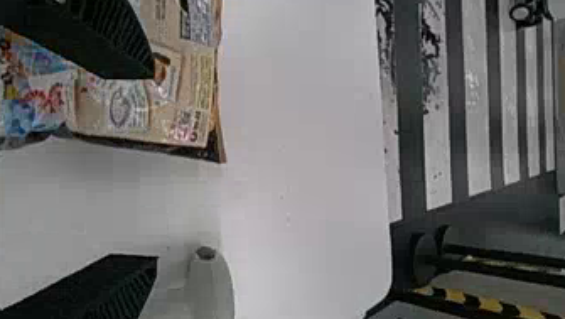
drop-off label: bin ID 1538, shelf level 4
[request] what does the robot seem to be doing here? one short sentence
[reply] It seems to be handling or picking up a printed package.
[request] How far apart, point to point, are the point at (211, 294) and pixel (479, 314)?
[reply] approximately 132.1 cm
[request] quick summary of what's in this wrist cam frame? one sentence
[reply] A gripper's view of a white surface with a printed beige package at the upper left, a grey rounded object at the bottom, and dark and light stripes with some hazard tape on the right.
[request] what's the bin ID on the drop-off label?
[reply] Bin ID 1538
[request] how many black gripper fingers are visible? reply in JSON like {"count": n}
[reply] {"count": 2}
